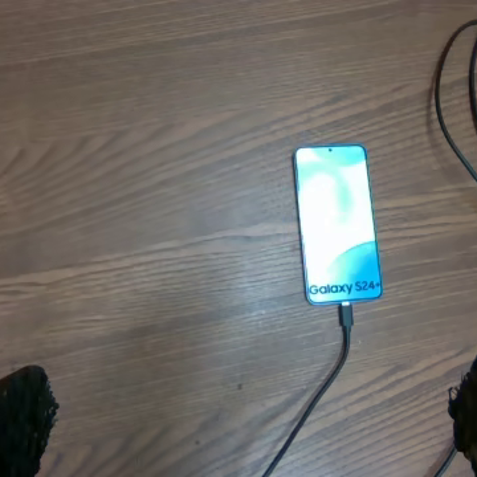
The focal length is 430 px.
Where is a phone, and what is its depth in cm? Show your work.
Pixel: (330, 166)
Edges: (328, 144), (345, 301)
Size in the image = sqrt((345 - 328)^2 + (301 - 144)^2) = 158 px
True size: about 15.8 cm
Depth = focal length * true size / size in the image = 430 * 15.8 / 158 = 43.0 cm
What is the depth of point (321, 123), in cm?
45.0
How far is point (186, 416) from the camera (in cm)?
39.2
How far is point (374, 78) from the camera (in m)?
0.464
